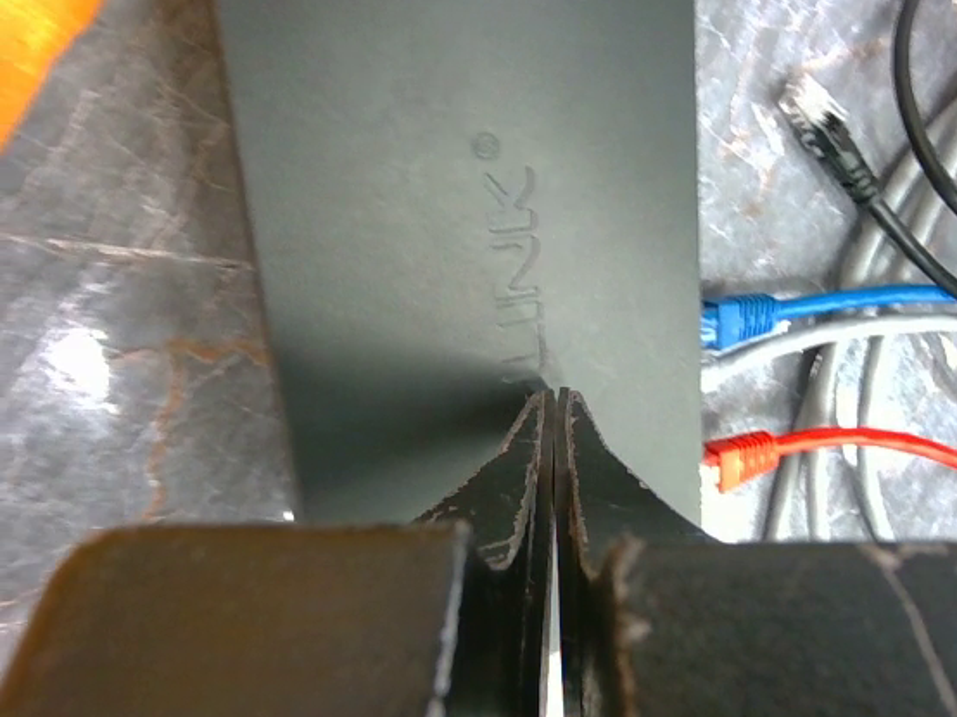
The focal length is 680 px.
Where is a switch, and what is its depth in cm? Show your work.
Position in the image: (467, 201)
Opposite edges: (251, 228), (697, 228)
Span in the image = 697 - 251 = 446 px
Physical span ~ 9.7 cm
Distance from the camera = focal length * physical span / span in the image = 680 * 9.7 / 446 = 14.8 cm
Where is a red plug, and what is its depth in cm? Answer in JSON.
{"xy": [743, 460], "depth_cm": 19.5}
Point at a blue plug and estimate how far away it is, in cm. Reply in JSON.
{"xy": [740, 318], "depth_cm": 18.6}
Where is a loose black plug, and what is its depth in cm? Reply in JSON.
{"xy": [821, 123], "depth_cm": 20.8}
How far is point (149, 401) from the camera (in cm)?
13.8
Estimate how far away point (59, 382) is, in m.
0.130
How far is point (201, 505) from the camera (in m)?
0.147
